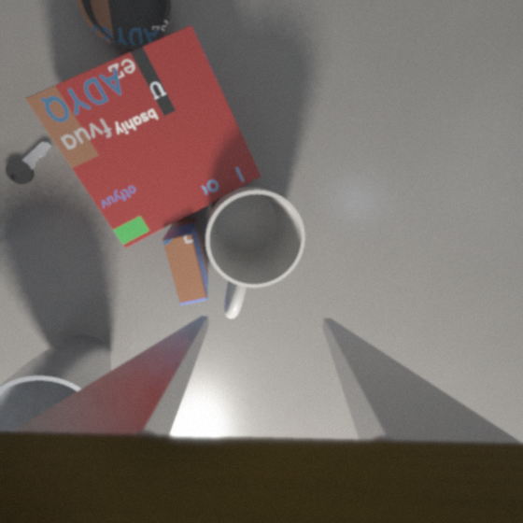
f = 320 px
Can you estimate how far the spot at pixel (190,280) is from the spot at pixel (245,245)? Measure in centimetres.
about 8 centimetres
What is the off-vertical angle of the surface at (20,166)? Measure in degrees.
about 89 deg
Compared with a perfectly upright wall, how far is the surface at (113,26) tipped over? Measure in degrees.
about 90 deg
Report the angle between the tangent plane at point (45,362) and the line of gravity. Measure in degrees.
about 6 deg
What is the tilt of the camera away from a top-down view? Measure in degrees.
about 20 deg
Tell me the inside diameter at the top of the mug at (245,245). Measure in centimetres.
about 7 centimetres
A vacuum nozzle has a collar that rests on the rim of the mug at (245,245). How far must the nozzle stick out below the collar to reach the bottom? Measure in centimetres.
about 7 centimetres
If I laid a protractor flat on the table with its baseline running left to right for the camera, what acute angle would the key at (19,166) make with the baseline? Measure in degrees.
about 48 deg
